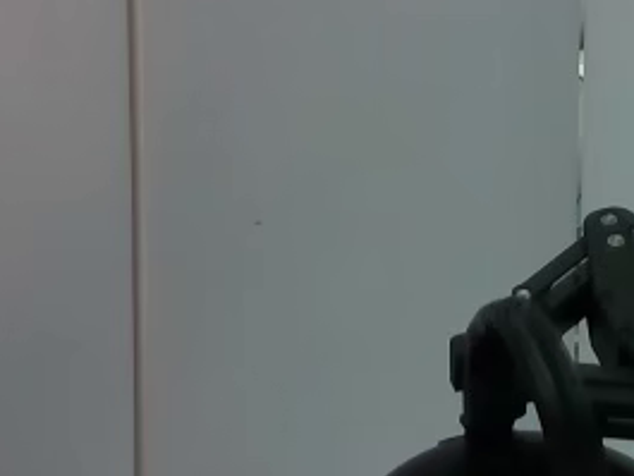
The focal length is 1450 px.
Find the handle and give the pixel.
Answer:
[529, 386]

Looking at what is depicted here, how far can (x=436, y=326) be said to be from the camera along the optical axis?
2.587 ft

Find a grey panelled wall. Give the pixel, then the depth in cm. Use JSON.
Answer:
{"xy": [328, 113], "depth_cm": 70.6}

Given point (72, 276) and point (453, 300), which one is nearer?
point (72, 276)

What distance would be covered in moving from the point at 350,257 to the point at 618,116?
0.269 m

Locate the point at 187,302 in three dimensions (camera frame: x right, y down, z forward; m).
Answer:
(-0.055, 0.028, 0.629)

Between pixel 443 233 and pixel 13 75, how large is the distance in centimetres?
30.1

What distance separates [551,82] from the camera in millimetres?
888

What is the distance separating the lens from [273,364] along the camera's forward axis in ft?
2.219

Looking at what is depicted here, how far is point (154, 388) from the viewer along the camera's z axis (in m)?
0.615

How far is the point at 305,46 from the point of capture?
27.12 inches

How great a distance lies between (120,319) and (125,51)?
0.350ft

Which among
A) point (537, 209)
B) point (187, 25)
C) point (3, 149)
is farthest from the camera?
point (537, 209)

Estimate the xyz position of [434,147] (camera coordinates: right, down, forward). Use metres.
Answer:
(0.062, -0.049, 0.781)

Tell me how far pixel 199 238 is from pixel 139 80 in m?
0.073

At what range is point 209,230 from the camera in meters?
0.638

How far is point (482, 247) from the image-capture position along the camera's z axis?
2.703 ft

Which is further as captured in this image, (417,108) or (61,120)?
(417,108)

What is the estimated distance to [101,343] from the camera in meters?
0.591
